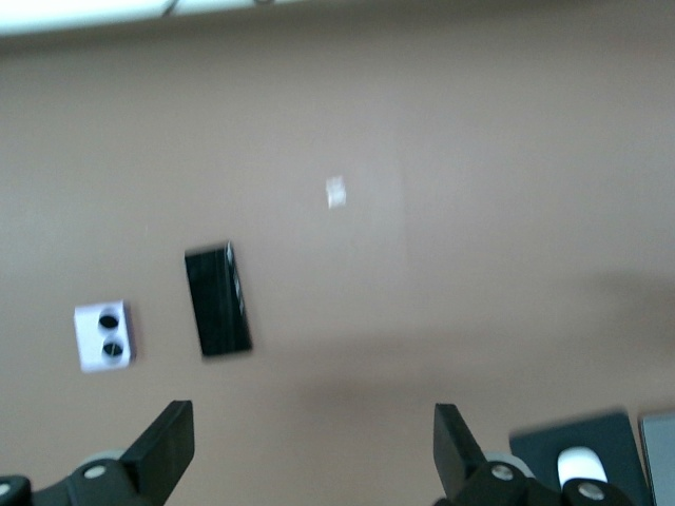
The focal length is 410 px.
[request] Which way should the camera pan to push the long black slab phone @ x=218, y=299 further from the centre of the view, left or right?
[A] right
[B] left
[reply] A
[request] Would it be a mistake to describe the lilac-white flip phone @ x=104, y=336 as being to the left of the long black slab phone @ x=218, y=299 in this photo?
[A] yes
[B] no
[reply] B
